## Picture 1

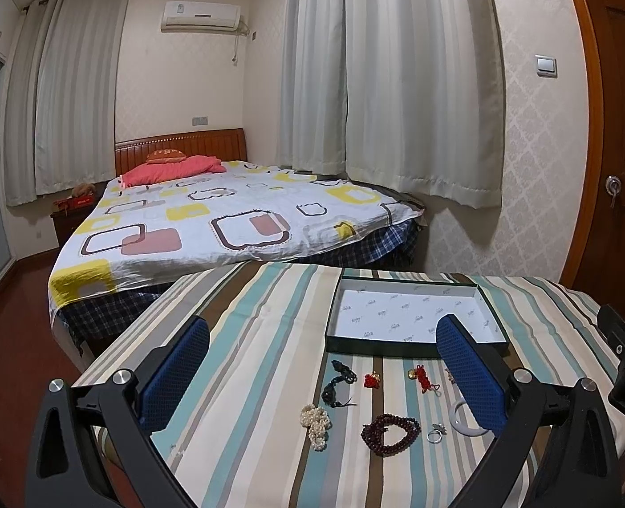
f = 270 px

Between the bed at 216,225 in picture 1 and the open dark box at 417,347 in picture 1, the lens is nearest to the open dark box.
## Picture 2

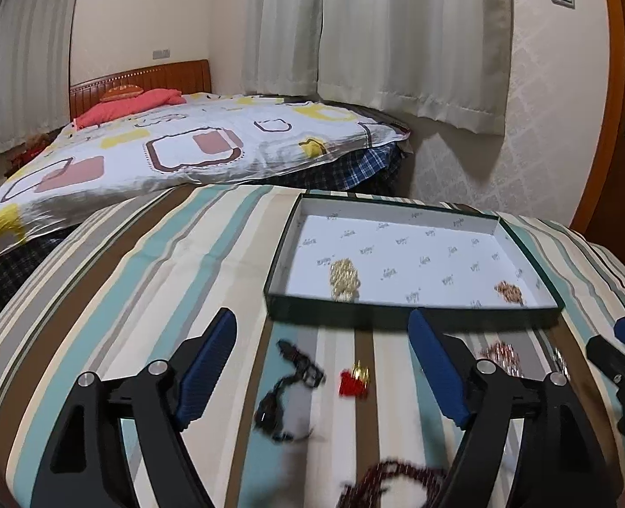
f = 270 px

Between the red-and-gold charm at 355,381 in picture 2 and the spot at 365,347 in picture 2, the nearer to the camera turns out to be the red-and-gold charm at 355,381 in picture 2.
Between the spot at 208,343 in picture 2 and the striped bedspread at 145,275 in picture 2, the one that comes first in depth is the spot at 208,343 in picture 2.
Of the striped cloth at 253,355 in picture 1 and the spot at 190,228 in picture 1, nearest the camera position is the striped cloth at 253,355 in picture 1.
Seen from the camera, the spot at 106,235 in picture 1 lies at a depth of 751 mm.
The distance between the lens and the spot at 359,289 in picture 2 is 283 mm.
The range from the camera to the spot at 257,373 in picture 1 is 388 mm.
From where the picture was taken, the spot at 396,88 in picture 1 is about 996 mm away.
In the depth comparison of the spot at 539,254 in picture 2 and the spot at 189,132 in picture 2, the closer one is the spot at 539,254 in picture 2.
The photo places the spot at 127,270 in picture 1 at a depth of 603 mm.
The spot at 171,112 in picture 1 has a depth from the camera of 2190 mm.
